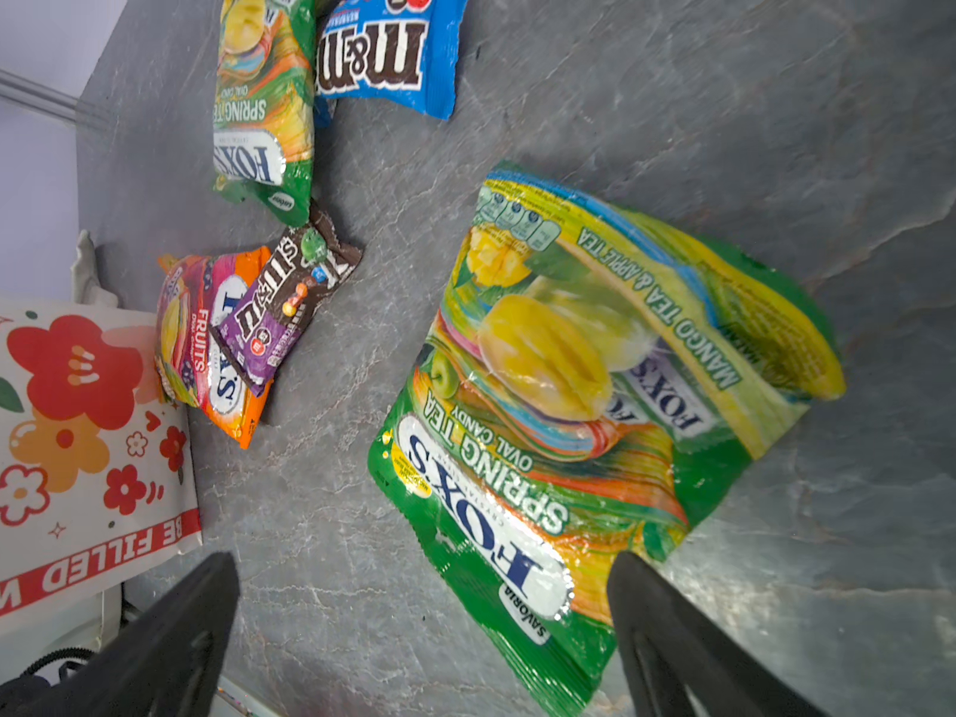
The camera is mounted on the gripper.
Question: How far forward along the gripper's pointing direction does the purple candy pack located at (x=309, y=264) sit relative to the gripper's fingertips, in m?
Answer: 0.180

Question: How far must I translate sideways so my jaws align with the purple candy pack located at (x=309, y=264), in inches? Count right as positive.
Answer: -2.6

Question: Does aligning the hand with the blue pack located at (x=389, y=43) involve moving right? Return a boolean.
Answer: False

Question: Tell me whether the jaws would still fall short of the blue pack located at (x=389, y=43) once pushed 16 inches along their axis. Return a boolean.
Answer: False

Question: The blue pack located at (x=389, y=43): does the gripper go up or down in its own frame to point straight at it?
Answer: up

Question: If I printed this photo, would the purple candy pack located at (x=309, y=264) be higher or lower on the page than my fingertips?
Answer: Higher

